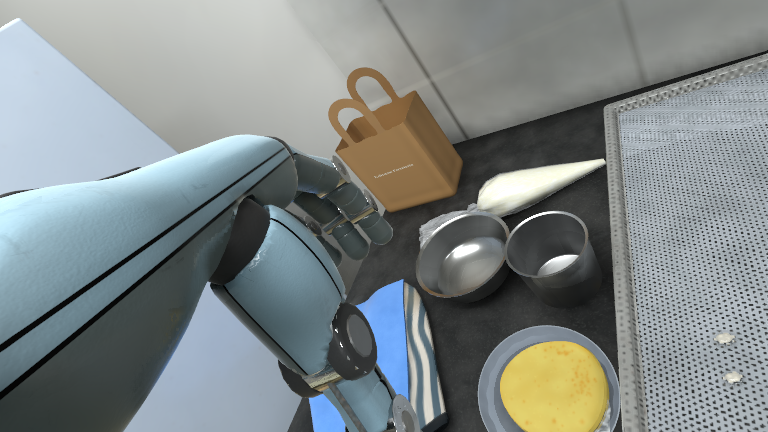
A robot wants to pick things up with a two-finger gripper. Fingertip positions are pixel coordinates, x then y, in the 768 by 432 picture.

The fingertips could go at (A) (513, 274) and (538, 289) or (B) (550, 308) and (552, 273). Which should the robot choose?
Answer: B

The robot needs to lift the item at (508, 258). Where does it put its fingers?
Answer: [[510, 290], [540, 273]]

